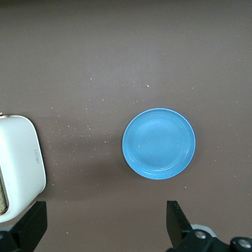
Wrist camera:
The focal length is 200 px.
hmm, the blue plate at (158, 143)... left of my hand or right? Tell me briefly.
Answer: right
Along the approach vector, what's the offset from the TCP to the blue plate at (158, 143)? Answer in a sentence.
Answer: That'd be 40.3 centimeters.
